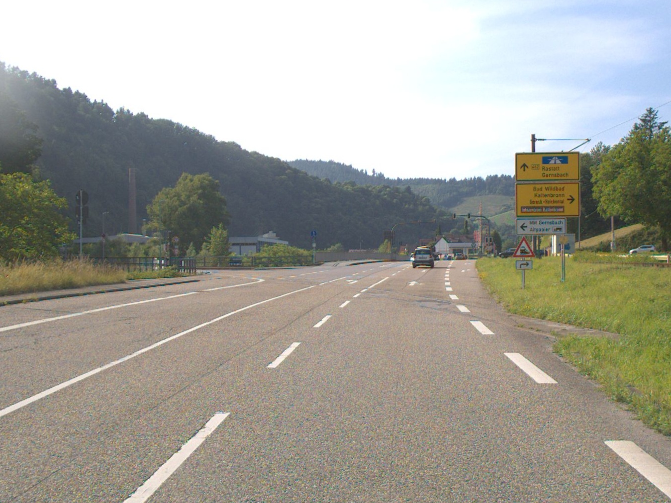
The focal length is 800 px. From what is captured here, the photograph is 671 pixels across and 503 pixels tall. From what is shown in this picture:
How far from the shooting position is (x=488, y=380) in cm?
912

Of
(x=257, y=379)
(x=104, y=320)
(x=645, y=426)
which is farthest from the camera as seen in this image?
(x=104, y=320)

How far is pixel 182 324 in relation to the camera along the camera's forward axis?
604 inches

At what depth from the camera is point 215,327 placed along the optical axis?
48.0 ft

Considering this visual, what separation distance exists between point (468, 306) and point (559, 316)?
127 inches

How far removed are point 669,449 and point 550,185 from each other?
915 inches

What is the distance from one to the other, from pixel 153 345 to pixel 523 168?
19.5 metres

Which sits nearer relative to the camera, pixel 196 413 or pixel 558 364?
pixel 196 413

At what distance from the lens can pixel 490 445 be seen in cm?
614

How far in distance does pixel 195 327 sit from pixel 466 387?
7371 mm

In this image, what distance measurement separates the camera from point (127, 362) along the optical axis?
1038cm

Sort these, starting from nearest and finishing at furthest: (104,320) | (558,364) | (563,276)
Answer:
(558,364) → (104,320) → (563,276)

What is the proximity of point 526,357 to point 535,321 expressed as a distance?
18.9ft

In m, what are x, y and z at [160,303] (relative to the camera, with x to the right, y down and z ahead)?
(-4.36, 1.25, 20.46)

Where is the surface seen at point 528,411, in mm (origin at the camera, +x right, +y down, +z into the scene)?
(1796, 1422, 7378)

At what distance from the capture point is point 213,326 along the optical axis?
49.1 ft

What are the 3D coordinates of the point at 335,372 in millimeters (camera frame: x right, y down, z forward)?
(-5, 1399, 9787)

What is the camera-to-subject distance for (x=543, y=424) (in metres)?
6.88

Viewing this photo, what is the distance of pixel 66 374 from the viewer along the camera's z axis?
9.33m

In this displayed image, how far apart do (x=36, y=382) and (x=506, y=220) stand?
2212 centimetres

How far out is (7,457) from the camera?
5658mm

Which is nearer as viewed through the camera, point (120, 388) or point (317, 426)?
point (317, 426)

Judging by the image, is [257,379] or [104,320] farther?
[104,320]
